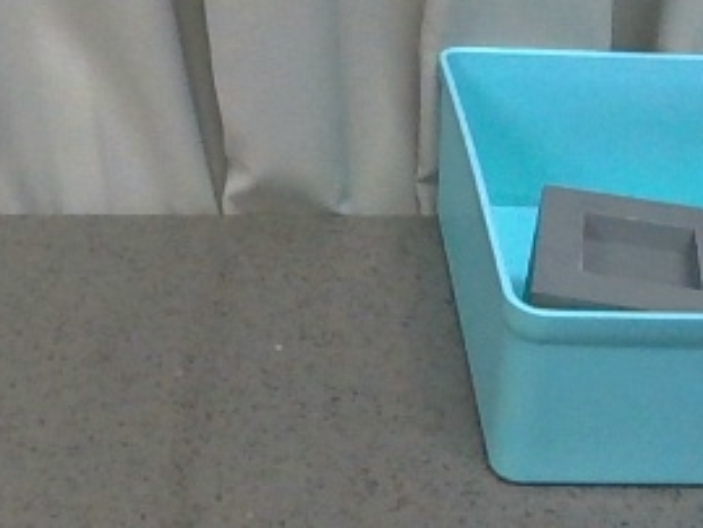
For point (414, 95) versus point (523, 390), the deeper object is point (414, 95).
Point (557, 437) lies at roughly 0.44 m from the camera.
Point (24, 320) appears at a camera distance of 0.54 m.
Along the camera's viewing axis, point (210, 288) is 0.57 m out.
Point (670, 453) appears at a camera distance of 0.44 m.
